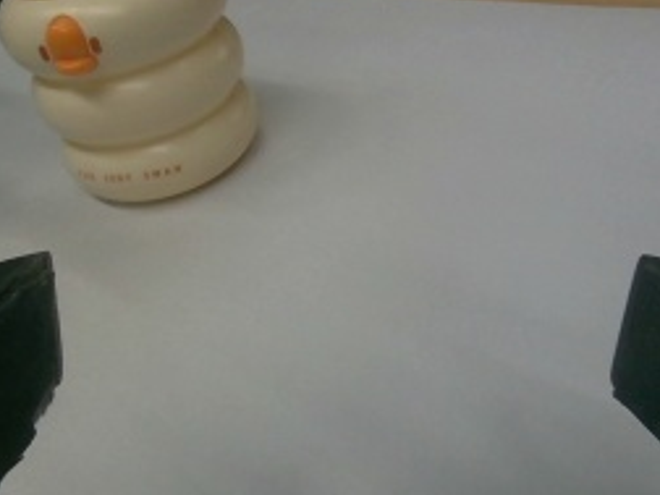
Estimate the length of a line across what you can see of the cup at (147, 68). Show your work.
Real size ~ 9.5 cm
Endpoints: (34, 97), (242, 45)
Size in pixels = sqrt((242 - 34)**2 + (97 - 45)**2) = 214 px
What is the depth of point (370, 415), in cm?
17.2
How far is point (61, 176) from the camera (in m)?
0.32
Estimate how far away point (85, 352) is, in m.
0.21
